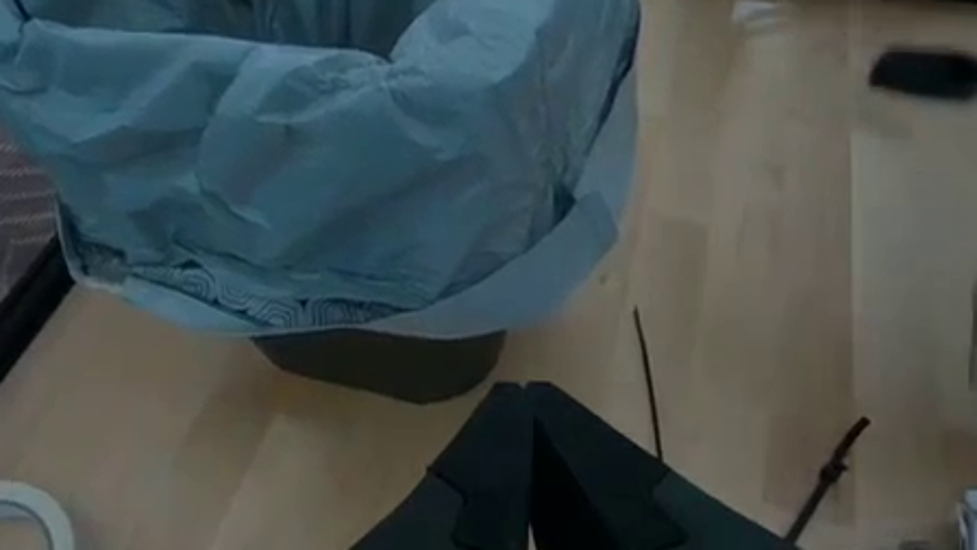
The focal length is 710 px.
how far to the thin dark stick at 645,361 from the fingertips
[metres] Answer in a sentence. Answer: From the end effector fingertips to the thin dark stick at 645,361 it is 0.303 metres.
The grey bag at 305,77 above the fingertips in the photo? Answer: Yes.
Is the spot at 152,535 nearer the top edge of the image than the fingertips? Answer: No.
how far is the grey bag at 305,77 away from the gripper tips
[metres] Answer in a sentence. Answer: The gap from the gripper tips to the grey bag at 305,77 is around 0.133 metres.
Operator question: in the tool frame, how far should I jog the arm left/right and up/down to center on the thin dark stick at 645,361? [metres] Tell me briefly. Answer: You'd move 0.088 metres right and 0.118 metres down.
